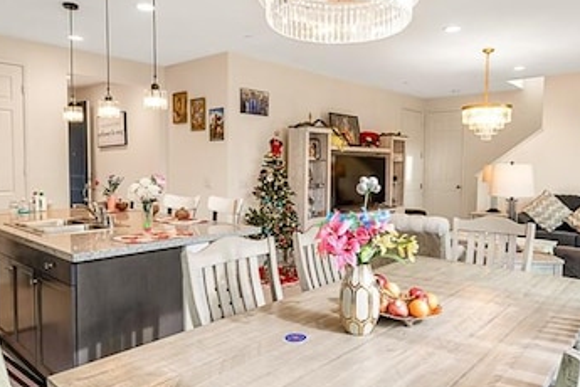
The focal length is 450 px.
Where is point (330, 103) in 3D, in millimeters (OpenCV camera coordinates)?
(631, -1353, 6703)

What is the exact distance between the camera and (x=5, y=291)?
130 inches

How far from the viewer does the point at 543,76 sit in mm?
6377

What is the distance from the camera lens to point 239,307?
2.02 m

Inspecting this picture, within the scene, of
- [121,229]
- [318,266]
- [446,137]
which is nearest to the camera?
[318,266]

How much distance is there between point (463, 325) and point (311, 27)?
1324mm

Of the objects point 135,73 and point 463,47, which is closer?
point 463,47

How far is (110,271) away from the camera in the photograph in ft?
8.75

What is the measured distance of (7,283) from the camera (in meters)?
3.25

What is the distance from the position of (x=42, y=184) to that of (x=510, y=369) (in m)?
5.44

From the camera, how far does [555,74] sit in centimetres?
615

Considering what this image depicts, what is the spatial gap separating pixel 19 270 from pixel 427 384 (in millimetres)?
2752

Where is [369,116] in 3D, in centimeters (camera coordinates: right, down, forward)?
(135, -129, 743)

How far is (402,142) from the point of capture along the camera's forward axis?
7.47m

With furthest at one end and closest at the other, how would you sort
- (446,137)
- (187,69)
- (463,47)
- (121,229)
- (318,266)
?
1. (446,137)
2. (187,69)
3. (463,47)
4. (121,229)
5. (318,266)

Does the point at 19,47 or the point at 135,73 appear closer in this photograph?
the point at 19,47

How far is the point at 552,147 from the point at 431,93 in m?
2.48

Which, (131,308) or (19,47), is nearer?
(131,308)

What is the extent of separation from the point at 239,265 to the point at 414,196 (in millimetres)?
7206

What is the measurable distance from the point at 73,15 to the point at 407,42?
3.27 meters

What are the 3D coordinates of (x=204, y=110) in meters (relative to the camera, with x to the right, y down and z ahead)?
(-1.05, -1.06, 5.77)

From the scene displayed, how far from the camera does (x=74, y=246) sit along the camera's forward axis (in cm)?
262

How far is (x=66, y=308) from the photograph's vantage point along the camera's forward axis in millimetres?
2574
